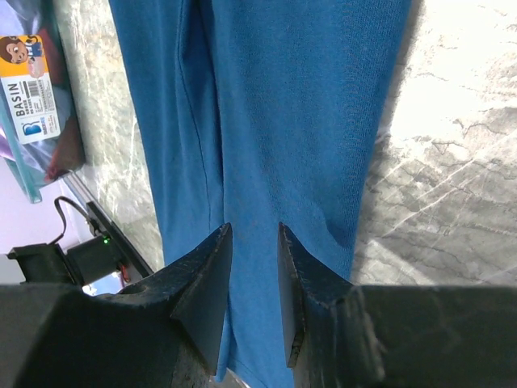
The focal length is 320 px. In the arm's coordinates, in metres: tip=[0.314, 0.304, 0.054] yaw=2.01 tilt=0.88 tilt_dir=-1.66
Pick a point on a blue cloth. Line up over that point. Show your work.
Blue cloth: at (259, 96)
Going straight down, the gripper lands at: (302, 206)
Offset right in the image ~ -0.030 m
Offset up in the image ~ 0.055 m
Image right, in the arm's axes = (cos(yaw), sin(yaw)) = (cos(2.01), sin(2.01)) = (-0.425, 0.905)
Image up, in the arm's axes = (-sin(yaw), cos(yaw)) = (-0.905, -0.425)
Move = offset right * image right + offset up * image up = -0.030 * (-0.425, 0.905) + 0.055 * (-0.905, -0.425) = (-0.037, -0.051) m
New position = tip + move = (0.314, 0.304) + (-0.037, -0.051) = (0.277, 0.253) m
Length of the move = sqrt((-0.037)**2 + (-0.051)**2) = 0.063 m
Lined up before moving (within 0.02 m)? 0.063 >= 0.02, so no
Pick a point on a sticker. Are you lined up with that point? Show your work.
Sticker: at (24, 69)
Going straight down, the gripper lands at: (302, 206)
Offset right in the image ~ -0.362 m
Offset up in the image ~ 0.048 m
Image right, in the arm's axes = (cos(yaw), sin(yaw)) = (cos(2.01), sin(2.01)) = (-0.425, 0.905)
Image up, in the arm's axes = (-sin(yaw), cos(yaw)) = (-0.905, -0.425)
Move = offset right * image right + offset up * image up = -0.362 * (-0.425, 0.905) + 0.048 * (-0.905, -0.425) = (0.110, -0.348) m
New position = tip + move = (0.314, 0.304) + (0.110, -0.348) = (0.424, -0.044) m
Length of the move = sqrt(0.110**2 + (-0.348)**2) = 0.365 m
Lined up (within 0.02 m)? 0.365 >= 0.02, so no
